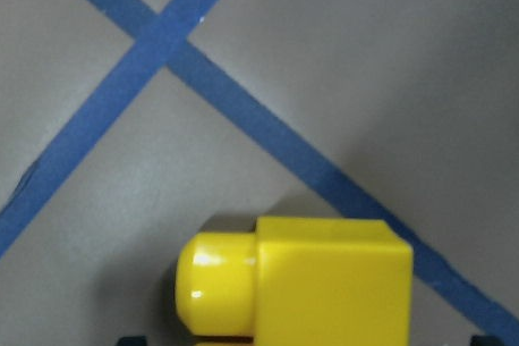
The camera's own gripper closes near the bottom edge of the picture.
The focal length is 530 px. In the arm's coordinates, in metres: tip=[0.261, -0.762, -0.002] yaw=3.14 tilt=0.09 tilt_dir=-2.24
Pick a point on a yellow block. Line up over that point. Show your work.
Yellow block: pixel (314, 323)
Spot straight below the gripper: (312, 343)
Offset right in the picture ≈ -0.003 m
Offset up in the picture ≈ 0.017 m
Picture right, in the arm's axes = (cos(yaw), sin(yaw)) = (cos(3.14), sin(3.14)) = (-1.000, 0.002)
Picture up, in the arm's axes = (-sin(yaw), cos(yaw)) = (-0.002, -1.000)
Move = offset right · picture right + offset up · picture up = -0.003 · (-1.000, 0.002) + 0.017 · (-0.002, -1.000) = (0.003, -0.017) m
Target = tip + move = (0.261, -0.762) + (0.003, -0.017) = (0.264, -0.779) m
Distance to move = √(0.003² + (-0.017)²) = 0.017 m
Lined up to begin with (within 0.02 m)? 0.017 < 0.02, so yes
